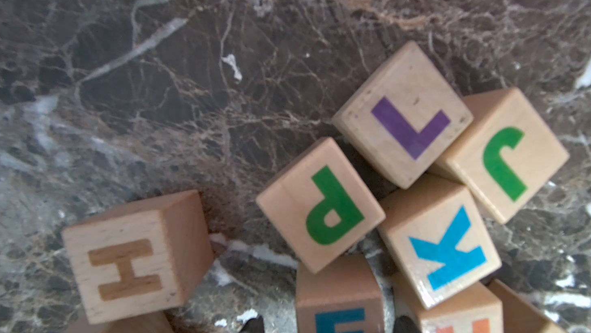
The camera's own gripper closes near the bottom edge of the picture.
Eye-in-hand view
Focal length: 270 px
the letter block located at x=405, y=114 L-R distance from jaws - 0.9 inches to the right
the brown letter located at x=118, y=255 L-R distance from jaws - 2.4 inches to the left
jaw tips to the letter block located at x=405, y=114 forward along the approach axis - 0.7 inches
